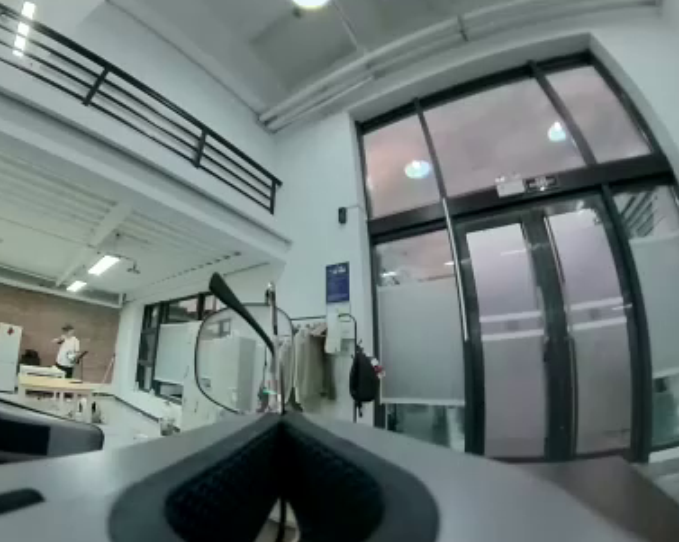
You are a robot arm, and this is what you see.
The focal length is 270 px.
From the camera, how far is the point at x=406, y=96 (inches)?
132.7 in
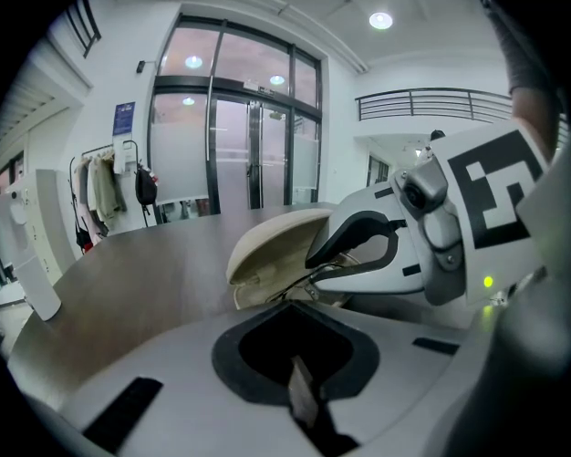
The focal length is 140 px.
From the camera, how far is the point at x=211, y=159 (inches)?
74.9 in
